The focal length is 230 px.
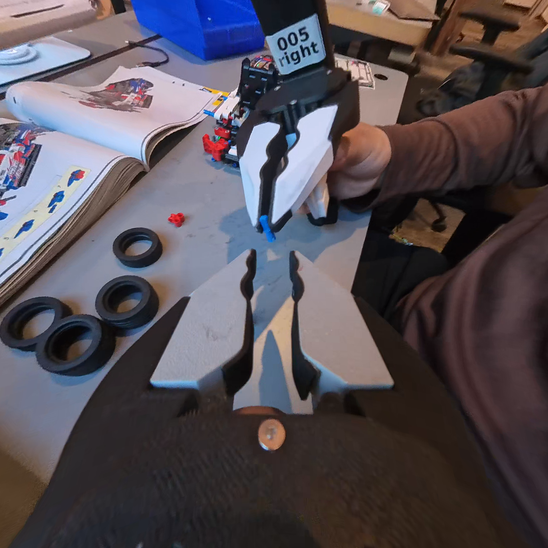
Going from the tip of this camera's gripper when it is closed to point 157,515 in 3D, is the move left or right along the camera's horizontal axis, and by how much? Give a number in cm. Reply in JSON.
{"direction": "left", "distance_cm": 2.0}

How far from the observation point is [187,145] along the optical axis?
0.342 meters

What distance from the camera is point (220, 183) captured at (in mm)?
308

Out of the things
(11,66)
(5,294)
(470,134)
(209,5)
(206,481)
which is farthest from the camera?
(209,5)

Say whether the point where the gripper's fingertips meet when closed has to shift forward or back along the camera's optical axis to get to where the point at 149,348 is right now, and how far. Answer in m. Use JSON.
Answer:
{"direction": "back", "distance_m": 0.079}

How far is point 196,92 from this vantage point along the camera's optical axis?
1.403 feet

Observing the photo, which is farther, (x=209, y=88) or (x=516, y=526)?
(x=209, y=88)

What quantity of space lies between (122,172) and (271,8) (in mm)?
214

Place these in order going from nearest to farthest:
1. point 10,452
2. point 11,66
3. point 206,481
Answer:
point 206,481, point 10,452, point 11,66

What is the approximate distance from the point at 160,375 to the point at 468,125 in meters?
0.402

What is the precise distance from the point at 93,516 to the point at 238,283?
0.074m

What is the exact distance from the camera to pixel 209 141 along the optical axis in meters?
0.312

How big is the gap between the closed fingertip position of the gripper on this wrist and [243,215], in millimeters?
147

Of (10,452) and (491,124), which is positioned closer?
(10,452)

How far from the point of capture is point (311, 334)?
0.078 meters

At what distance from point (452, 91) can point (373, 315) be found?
130.9 cm

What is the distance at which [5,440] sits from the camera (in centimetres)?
15.4

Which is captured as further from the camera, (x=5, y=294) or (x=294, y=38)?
(x=5, y=294)

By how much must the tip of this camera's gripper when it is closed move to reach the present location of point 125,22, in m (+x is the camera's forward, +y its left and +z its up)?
(0.419, 0.369, 0.608)

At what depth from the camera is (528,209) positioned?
0.811 ft

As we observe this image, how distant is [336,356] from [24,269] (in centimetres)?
27.2

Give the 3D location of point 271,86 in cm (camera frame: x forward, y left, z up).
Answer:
(30.1, 0.4, 24.6)

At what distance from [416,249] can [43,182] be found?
50.6cm

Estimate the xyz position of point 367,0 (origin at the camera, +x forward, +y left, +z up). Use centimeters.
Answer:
(59.8, -24.4, 71.1)

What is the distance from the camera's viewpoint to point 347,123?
5.75 inches

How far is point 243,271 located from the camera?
11.1cm

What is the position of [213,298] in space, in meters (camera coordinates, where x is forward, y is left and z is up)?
(0.094, 0.024, -0.010)
